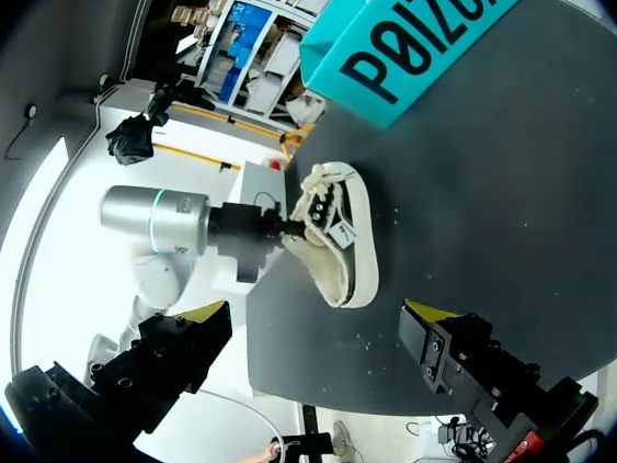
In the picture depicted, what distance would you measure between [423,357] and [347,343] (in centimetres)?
27.9

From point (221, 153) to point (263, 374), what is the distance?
2.18 metres

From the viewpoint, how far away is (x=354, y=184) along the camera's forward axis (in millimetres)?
309

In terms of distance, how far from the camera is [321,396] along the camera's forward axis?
343 millimetres

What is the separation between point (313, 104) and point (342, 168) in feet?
7.50

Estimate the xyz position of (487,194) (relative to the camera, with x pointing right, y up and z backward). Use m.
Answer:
(0.183, 0.036, -0.184)

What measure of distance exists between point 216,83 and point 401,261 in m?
2.85

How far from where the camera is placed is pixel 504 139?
6.49 inches

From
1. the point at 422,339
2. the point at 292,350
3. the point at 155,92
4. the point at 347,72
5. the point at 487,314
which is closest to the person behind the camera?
the point at 422,339

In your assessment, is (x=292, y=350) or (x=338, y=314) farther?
(x=292, y=350)

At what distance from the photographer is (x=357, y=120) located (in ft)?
1.42

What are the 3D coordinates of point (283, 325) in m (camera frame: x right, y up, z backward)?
(-0.063, -0.230, -0.534)

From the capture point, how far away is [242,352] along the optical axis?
1.43 metres

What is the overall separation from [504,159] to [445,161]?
81mm

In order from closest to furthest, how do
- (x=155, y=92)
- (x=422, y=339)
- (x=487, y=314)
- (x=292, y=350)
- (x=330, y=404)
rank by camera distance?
1. (x=422, y=339)
2. (x=487, y=314)
3. (x=330, y=404)
4. (x=292, y=350)
5. (x=155, y=92)

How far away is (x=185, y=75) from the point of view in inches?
78.47

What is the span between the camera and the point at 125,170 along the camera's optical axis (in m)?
1.52

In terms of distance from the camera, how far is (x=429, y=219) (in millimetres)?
250

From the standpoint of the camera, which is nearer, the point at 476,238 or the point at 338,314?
the point at 476,238

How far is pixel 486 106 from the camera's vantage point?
0.603ft

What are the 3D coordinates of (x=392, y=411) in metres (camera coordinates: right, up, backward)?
(0.104, -0.231, -0.214)

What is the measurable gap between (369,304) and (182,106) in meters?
2.27

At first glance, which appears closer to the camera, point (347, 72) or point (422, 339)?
point (422, 339)
